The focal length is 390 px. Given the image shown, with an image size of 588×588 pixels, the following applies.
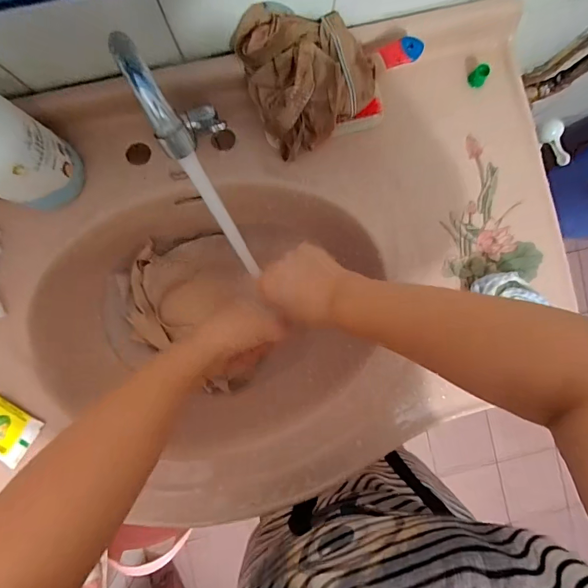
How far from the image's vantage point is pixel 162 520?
0.410 m

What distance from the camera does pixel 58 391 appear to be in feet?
1.470

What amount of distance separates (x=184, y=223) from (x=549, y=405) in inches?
16.43

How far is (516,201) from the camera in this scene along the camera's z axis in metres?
0.435

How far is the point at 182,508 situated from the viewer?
1.365 feet

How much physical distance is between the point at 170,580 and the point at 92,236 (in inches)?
40.39

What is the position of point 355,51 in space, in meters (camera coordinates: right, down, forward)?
(0.059, -0.233, 0.372)

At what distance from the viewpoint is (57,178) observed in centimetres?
38.6

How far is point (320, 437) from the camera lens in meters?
0.419

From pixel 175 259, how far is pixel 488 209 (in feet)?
1.258

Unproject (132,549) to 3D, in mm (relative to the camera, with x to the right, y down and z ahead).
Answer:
(-442, 698, 1061)

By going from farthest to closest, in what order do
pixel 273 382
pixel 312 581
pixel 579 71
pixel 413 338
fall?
1. pixel 579 71
2. pixel 273 382
3. pixel 413 338
4. pixel 312 581

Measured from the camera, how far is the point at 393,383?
0.426 meters

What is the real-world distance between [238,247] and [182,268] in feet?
0.642

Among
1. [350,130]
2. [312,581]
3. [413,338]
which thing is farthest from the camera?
[350,130]

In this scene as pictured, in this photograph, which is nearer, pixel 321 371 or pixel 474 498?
pixel 321 371

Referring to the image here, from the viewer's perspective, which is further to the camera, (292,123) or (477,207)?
(477,207)

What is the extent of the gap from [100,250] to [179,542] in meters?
0.598

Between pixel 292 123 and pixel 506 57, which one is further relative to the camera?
pixel 506 57

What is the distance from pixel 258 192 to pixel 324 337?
0.645 ft

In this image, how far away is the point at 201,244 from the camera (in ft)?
1.681

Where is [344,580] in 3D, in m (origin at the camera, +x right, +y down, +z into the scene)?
(0.032, 0.181, 0.245)

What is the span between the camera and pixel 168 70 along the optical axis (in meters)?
0.397
